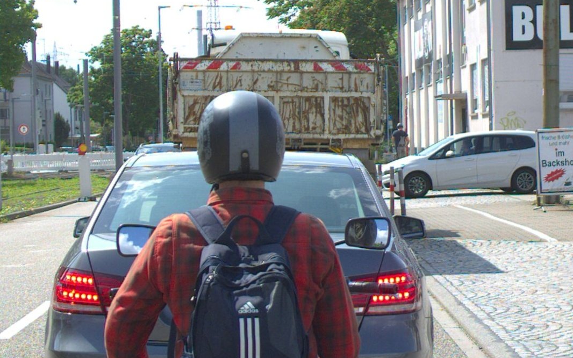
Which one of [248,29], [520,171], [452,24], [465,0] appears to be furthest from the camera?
[452,24]

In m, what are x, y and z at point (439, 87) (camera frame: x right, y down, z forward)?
(6.03, -3.56, 72.18)

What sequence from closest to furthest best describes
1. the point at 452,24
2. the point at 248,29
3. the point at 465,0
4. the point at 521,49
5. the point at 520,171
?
1. the point at 248,29
2. the point at 520,171
3. the point at 521,49
4. the point at 465,0
5. the point at 452,24

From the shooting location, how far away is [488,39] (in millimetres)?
54812

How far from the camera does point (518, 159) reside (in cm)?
4636

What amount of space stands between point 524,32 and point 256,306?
45490mm

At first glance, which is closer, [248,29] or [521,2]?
[248,29]

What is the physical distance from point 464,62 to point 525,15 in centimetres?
1234

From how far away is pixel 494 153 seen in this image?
152ft

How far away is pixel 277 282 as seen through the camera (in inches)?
183

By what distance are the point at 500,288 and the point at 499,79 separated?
1366 inches

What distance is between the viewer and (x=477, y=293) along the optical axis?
58.2 feet

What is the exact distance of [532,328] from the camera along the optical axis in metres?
14.5

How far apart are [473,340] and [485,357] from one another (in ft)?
3.95

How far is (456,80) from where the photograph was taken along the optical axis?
67.8m

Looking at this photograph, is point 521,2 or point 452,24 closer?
point 521,2

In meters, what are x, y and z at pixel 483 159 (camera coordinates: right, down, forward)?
(4.96, -0.49, 46.26)

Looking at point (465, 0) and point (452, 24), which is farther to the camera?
point (452, 24)

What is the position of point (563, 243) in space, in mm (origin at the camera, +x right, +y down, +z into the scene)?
(3658, 847, 24324)

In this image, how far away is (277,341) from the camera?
4.56 metres

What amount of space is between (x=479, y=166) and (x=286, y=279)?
41.8 metres

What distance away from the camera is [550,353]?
12.9 meters

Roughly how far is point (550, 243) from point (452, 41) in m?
43.6
